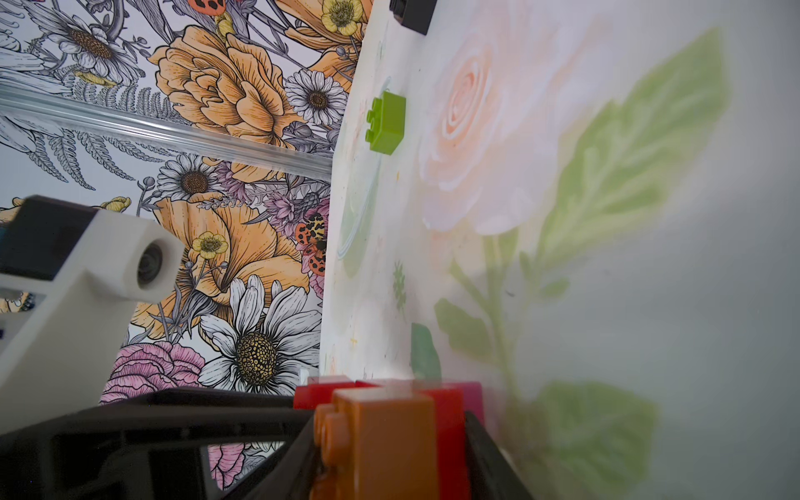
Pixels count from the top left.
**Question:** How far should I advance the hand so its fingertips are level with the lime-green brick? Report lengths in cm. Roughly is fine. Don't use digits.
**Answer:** Eighteen centimetres.

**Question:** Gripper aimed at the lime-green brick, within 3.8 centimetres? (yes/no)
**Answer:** No.

